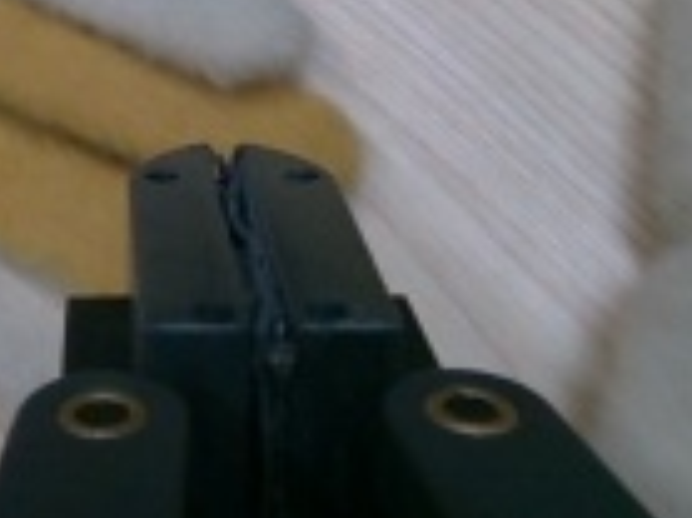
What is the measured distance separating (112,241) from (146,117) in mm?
20

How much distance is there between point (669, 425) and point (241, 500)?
10.4cm

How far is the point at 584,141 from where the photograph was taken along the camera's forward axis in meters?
0.181

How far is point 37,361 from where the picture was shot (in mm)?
156

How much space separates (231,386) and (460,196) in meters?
0.102

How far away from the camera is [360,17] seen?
7.23 inches

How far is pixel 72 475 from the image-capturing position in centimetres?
6.4

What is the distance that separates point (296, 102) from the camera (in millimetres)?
172

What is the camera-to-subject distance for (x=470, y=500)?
0.066 meters

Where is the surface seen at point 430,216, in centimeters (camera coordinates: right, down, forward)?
(1.2, -0.7, 17.6)

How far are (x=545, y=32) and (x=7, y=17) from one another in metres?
0.088

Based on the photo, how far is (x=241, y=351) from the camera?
80 millimetres

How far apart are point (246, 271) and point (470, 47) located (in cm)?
10.5

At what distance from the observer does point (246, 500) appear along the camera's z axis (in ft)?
0.266

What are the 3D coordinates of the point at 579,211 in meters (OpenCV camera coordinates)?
(0.035, -0.008, 0.178)

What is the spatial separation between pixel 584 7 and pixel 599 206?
35 millimetres

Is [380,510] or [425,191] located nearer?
[380,510]

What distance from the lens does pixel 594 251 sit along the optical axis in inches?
6.96

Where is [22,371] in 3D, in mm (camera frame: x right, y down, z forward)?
(-48, 17, 156)
